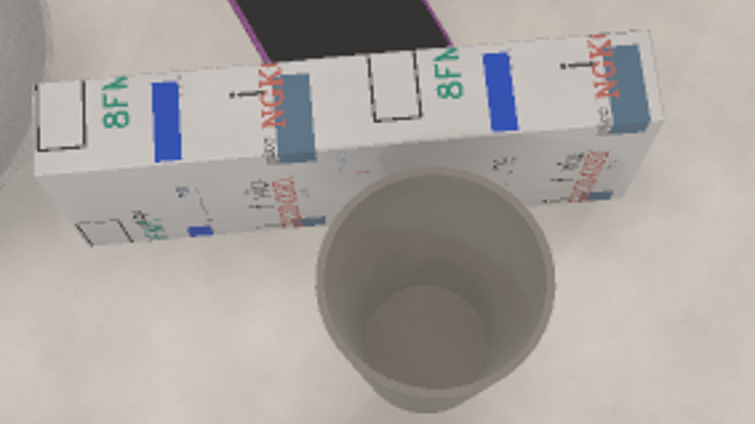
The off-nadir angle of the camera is 19°.
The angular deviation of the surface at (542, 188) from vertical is 0°.
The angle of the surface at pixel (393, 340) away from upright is 90°.
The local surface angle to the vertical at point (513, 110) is 90°.
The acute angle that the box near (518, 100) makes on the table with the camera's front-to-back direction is 86°.
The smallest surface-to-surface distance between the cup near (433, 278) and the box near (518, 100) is 0.7 inches.
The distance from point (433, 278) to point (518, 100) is 3.6 inches.
